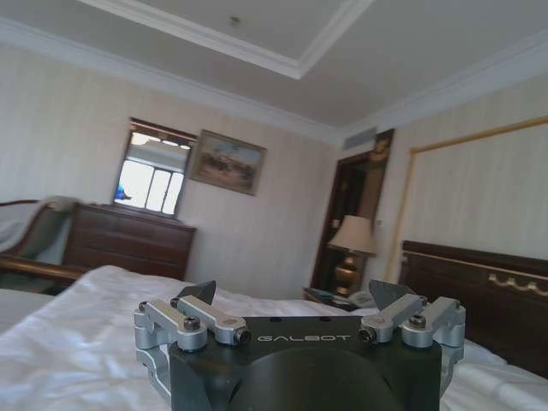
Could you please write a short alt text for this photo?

A robot gripper over a white bed in a room with a lamp, a mirror and a framed picture.

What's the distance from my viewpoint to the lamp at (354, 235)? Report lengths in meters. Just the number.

2.88

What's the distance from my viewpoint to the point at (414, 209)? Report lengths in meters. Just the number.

2.34

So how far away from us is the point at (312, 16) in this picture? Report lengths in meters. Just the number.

2.48

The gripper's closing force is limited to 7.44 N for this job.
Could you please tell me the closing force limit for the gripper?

7.44 N

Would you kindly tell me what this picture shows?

It shows a tilted view of a bedroom, with a dark gripper in front of white bedding, wooden furniture, a table lamp, and a mirror and framed picture on a pale wall.

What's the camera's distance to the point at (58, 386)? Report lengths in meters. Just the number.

0.68

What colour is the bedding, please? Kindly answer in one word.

White

